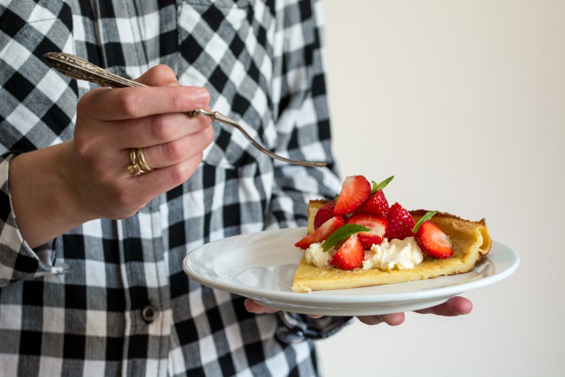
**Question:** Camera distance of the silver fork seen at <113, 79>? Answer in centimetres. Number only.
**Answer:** 41.1

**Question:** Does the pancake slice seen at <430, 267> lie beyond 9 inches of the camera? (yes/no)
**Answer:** yes

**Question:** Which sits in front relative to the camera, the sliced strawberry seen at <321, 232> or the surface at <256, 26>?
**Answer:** sliced strawberry seen at <321, 232>

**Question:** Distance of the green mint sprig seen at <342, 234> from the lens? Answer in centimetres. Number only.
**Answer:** 49.8

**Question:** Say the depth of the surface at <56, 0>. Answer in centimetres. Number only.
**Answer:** 53.4

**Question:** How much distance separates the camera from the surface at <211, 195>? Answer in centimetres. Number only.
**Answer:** 60.4

